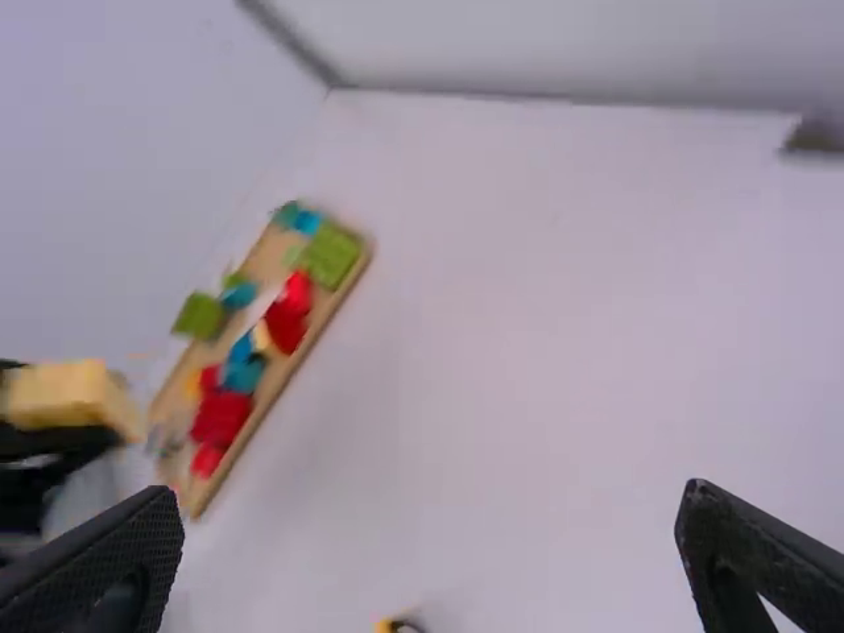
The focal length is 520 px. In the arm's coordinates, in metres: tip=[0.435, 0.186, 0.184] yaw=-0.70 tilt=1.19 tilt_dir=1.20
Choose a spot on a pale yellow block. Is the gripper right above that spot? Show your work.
Pale yellow block: at (48, 394)
Where the gripper would land: (734, 617)
Error right in the picture ~ -0.170 m
Error up in the picture ~ 0.069 m
Picture right, in the arm's axes = (cos(yaw), sin(yaw)) = (cos(-0.70), sin(-0.70)) = (0.765, -0.644)
Picture up, in the arm's axes = (-sin(yaw), cos(yaw)) = (0.644, 0.765)
Move = error right * picture right + error up * picture up = -0.170 * (0.765, -0.644) + 0.069 * (0.644, 0.765) = (-0.086, 0.162) m
Goal = tip + move = (0.435, 0.186) + (-0.086, 0.162) = (0.349, 0.348) m
Length of the move = sqrt((-0.086)**2 + 0.162**2) = 0.183 m
Lined up (within 0.02 m)? 0.183 >= 0.02, so no
